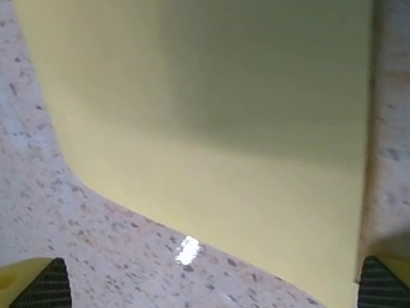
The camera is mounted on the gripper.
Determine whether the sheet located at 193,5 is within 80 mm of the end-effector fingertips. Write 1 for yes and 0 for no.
1

